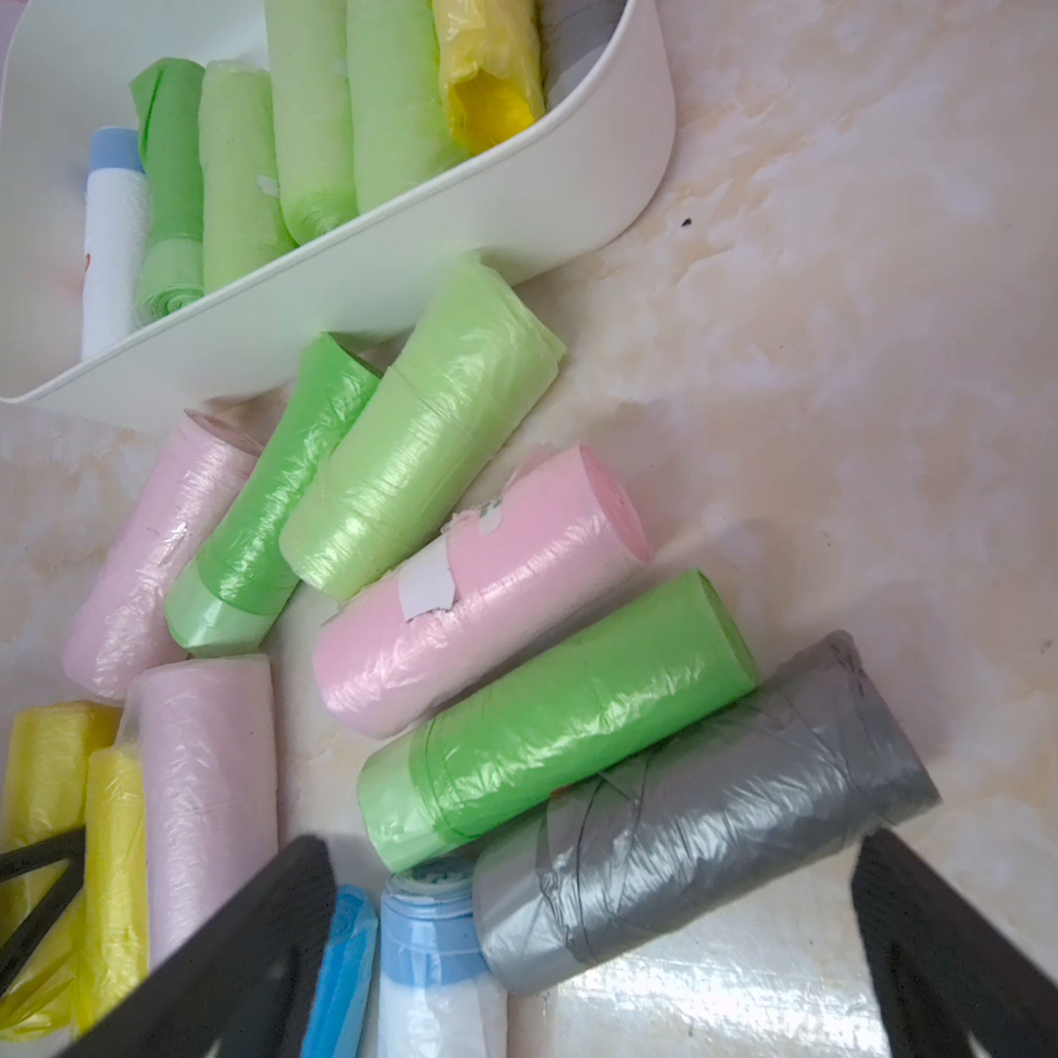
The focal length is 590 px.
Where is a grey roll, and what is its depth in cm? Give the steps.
Location: (707, 806)
Edge pixels: (482, 949), (893, 714)
Apparent size = √((893 − 482)² + (949 − 714)²) = 473 px
Physical size ≈ 14.3 cm
Distance from the camera = focal length × physical size / apparent size = 590 × 14.3 / 473 = 17.8 cm
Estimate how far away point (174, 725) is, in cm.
25.3
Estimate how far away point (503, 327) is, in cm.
21.9
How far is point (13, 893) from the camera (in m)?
0.262
